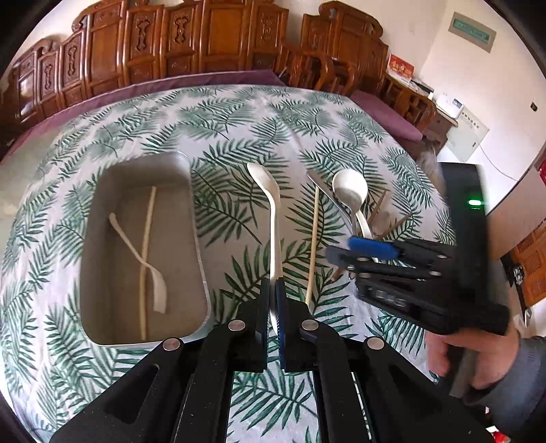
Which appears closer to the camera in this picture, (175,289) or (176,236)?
(175,289)

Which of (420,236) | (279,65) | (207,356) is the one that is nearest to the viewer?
(207,356)

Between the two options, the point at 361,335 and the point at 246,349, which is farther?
the point at 361,335

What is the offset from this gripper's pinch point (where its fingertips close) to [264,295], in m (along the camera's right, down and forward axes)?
(-0.004, -0.002, -0.027)

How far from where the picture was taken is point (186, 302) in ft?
0.61

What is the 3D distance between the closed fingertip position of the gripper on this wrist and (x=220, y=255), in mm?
108

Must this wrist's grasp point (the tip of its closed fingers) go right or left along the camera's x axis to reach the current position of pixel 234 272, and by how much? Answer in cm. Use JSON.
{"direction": "left", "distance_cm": 4.0}

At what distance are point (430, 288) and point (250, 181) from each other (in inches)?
9.90

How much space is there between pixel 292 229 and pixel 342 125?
36.5 cm

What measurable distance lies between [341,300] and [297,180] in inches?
7.19

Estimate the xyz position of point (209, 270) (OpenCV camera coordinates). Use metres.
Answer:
(-0.066, 0.040, 0.210)

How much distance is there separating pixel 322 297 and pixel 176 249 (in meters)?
0.17

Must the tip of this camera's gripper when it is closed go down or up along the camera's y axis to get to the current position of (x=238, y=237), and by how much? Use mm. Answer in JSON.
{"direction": "up", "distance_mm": 29}

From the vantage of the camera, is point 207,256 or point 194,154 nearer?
point 207,256

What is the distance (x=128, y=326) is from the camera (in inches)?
6.15

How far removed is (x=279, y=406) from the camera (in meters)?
0.15

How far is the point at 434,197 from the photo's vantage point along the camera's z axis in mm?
384

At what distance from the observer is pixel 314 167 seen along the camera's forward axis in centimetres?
33.3

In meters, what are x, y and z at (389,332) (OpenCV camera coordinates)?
(0.139, 0.120, 0.202)

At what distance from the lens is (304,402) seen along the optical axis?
15.1 centimetres

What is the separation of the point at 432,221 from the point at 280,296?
0.39 m

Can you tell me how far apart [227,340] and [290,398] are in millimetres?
146

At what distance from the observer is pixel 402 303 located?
111mm

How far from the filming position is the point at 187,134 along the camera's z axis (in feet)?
1.09

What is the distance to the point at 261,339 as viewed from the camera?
2.93 inches

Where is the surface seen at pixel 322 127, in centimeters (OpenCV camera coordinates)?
(11.3, -23.6, 42.5)

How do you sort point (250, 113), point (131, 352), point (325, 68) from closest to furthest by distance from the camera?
point (131, 352)
point (250, 113)
point (325, 68)
